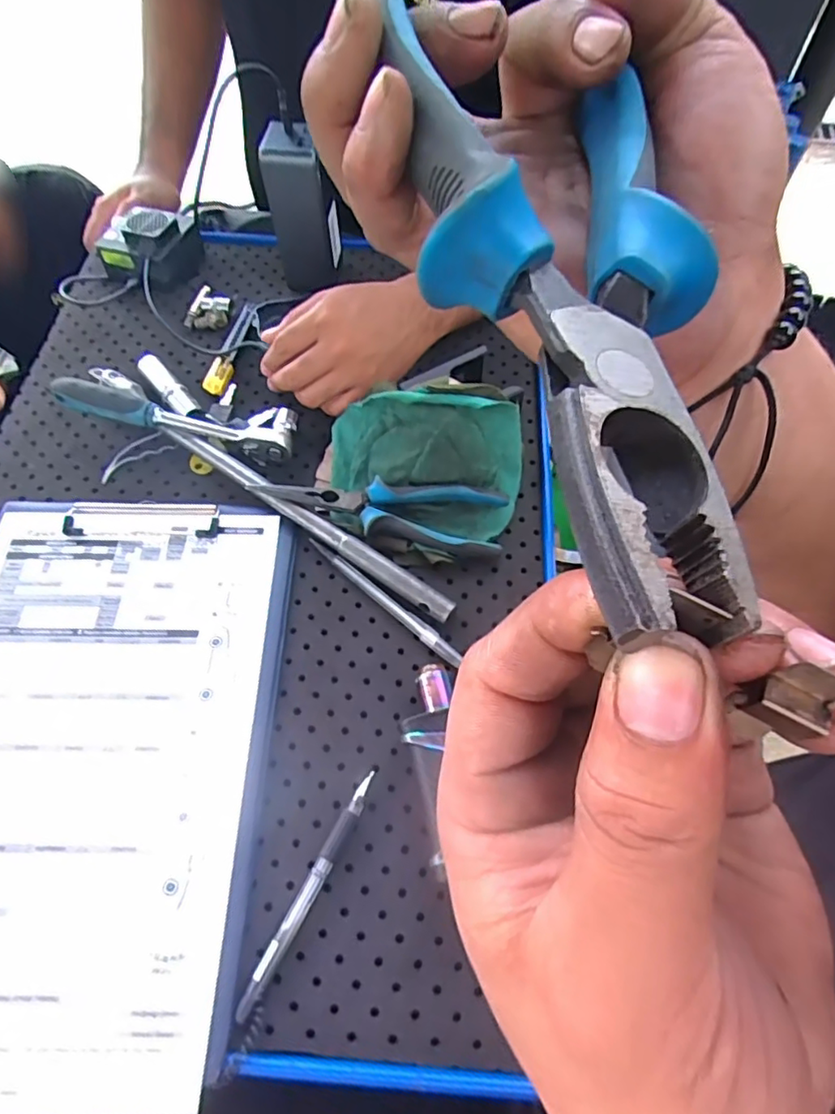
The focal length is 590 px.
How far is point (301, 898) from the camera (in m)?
0.333
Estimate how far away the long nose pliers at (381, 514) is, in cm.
44.5
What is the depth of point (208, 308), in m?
0.563
